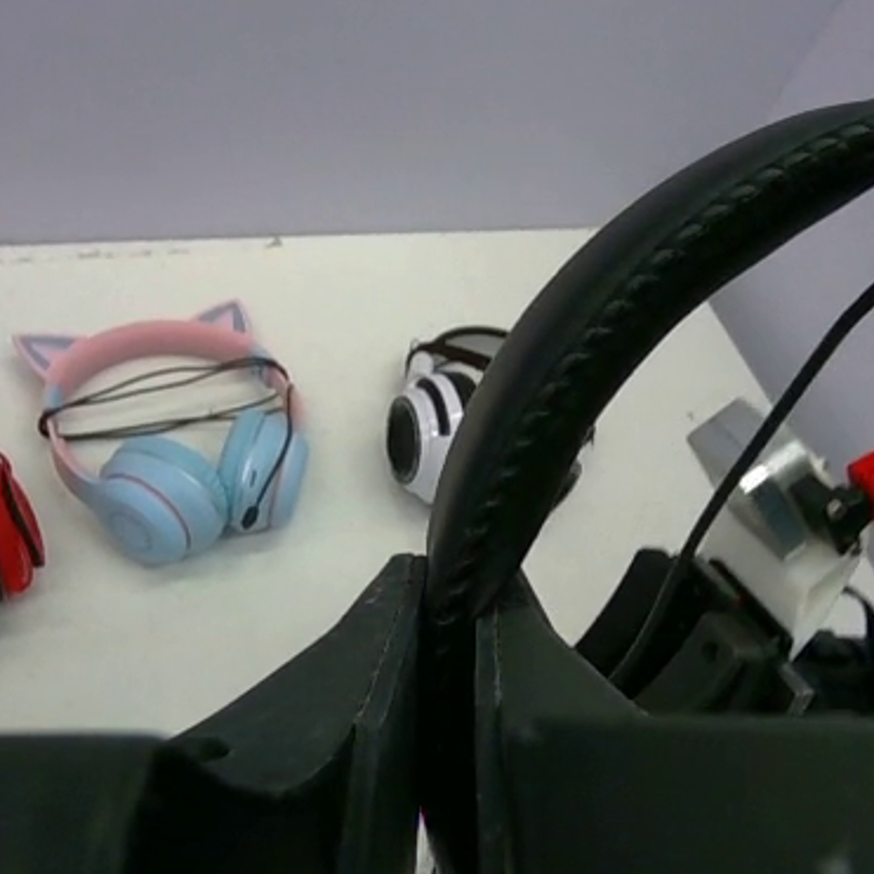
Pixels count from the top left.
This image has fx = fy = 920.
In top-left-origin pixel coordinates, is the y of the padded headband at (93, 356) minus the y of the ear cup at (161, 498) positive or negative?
negative
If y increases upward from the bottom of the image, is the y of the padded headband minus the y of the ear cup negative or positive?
positive
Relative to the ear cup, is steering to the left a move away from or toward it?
toward
